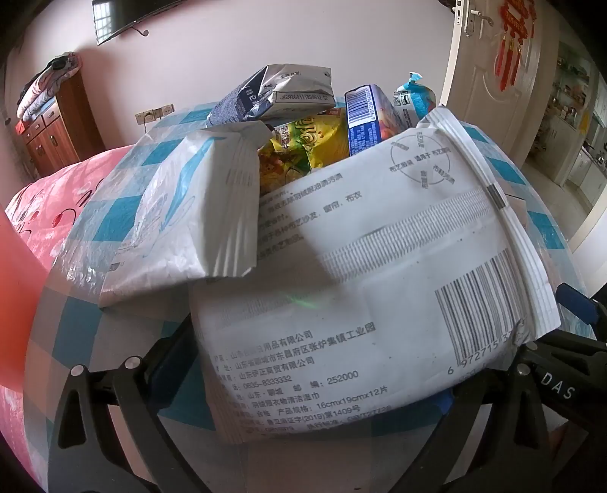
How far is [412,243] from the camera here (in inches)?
2.68

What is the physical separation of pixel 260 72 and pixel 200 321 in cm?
14.9

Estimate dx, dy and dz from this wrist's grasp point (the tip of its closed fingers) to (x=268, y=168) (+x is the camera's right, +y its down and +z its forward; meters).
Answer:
(-0.021, -0.087, 0.016)

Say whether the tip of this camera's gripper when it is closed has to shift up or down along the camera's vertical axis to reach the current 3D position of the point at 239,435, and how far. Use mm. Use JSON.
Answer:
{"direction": "down", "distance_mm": 49}

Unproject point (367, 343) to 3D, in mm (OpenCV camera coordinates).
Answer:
(21, 29, 65)

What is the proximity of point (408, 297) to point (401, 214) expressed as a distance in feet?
0.09

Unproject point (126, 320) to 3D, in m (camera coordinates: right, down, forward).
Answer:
(-0.112, 0.047, 0.114)

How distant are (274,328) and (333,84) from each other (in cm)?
138.4

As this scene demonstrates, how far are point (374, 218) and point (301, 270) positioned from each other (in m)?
0.03

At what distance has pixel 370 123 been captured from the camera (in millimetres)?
114

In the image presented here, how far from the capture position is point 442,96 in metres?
0.72

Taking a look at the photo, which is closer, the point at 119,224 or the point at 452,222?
the point at 452,222

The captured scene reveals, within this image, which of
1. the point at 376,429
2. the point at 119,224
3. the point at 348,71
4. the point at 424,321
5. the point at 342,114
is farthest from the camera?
the point at 348,71

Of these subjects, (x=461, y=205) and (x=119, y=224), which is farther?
(x=119, y=224)

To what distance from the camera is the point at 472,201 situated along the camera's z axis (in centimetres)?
6.4

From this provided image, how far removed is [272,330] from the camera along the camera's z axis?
0.251ft

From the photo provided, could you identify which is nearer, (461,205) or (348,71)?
(461,205)

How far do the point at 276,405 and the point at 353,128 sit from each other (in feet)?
0.47

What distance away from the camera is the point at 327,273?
77 millimetres

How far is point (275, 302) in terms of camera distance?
8.0 cm

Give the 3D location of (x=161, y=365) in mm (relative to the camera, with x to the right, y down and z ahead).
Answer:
(-48, 41, 63)

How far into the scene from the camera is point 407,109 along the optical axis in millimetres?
129

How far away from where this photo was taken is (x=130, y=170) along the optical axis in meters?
0.22

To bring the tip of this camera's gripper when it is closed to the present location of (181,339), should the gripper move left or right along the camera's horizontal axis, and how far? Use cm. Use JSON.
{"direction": "left", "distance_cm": 4.7}

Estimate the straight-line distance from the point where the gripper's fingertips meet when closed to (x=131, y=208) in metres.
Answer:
0.18

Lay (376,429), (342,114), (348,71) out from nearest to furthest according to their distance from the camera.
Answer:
1. (376,429)
2. (342,114)
3. (348,71)

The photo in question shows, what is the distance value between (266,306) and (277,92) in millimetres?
122
